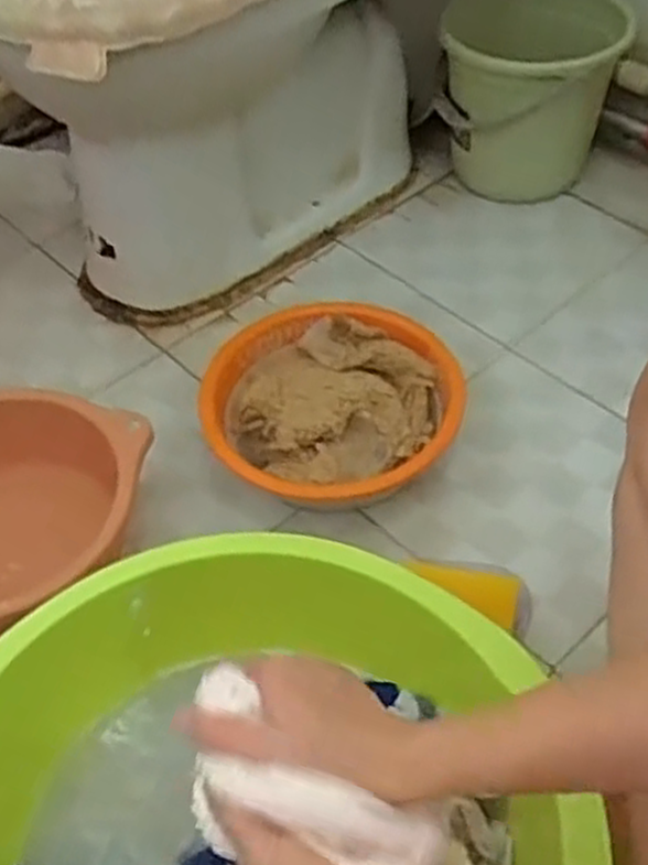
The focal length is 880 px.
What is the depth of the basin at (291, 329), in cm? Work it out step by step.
Endpoints: (198, 399), (467, 399)
Physical size ≈ 28.9 cm
Apparent size = 467 - 198 = 269 px
Depth = focal length · physical size / apparent size = 880 · 28.9 / 269 = 94.5 cm
